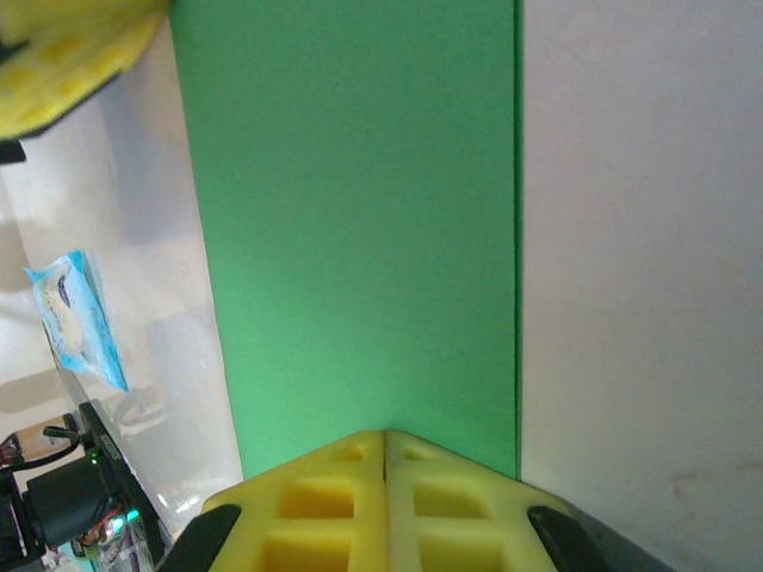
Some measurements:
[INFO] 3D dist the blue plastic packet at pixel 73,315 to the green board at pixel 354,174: 31.2 cm.
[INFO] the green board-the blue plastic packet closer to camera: The green board.
